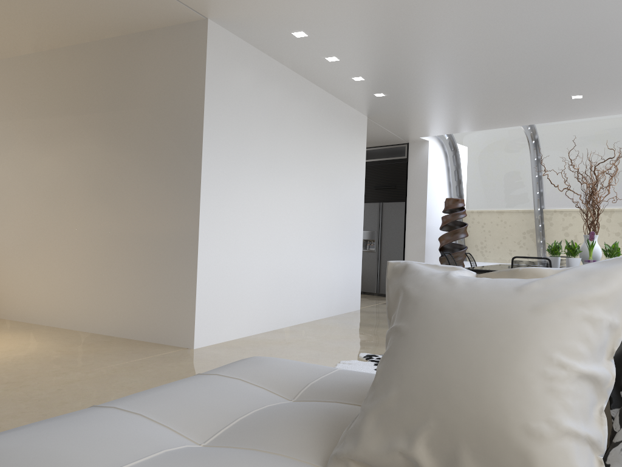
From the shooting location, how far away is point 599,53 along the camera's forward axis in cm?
522

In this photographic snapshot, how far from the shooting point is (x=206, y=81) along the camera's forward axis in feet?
15.6

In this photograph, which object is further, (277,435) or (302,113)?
(302,113)

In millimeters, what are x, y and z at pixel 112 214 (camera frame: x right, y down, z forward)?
(-1914, -185, 5199)

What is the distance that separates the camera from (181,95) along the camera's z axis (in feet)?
15.9

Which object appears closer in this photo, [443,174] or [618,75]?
[618,75]

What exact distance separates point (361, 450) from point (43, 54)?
19.7 ft

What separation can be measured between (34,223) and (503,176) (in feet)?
25.5

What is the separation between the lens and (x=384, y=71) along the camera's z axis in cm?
599

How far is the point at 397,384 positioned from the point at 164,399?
0.79m

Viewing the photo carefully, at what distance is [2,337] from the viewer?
4.86 meters

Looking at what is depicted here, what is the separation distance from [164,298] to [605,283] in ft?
14.1

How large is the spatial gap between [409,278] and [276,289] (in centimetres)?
467

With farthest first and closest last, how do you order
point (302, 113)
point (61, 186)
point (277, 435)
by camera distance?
point (302, 113), point (61, 186), point (277, 435)

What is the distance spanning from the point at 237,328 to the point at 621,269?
178 inches

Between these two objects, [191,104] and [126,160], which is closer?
[191,104]

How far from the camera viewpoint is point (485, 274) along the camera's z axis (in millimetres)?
1239

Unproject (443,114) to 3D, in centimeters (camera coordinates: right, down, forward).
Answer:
(192, -172, 781)

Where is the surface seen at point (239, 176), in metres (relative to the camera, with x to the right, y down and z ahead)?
(-0.70, -0.55, 5.22)

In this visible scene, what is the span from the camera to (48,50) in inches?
225

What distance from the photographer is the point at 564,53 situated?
5.25 metres

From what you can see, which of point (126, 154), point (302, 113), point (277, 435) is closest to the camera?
point (277, 435)

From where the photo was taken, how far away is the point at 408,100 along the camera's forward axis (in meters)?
7.14
